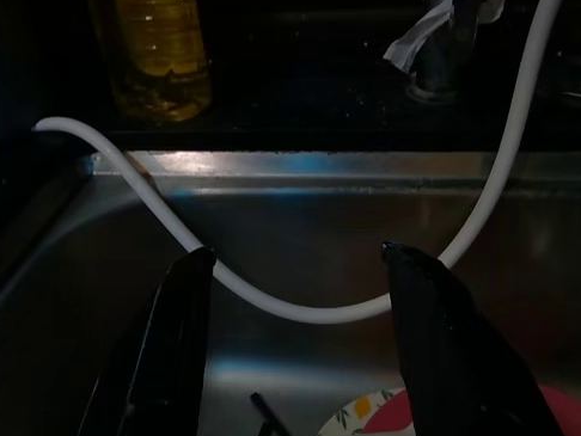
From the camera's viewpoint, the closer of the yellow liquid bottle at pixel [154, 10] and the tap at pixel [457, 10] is the tap.
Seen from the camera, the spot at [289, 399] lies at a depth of 39.4 cm.
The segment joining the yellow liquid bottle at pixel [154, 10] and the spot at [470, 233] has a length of 25.0 cm.
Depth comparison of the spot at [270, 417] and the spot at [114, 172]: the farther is the spot at [270, 417].
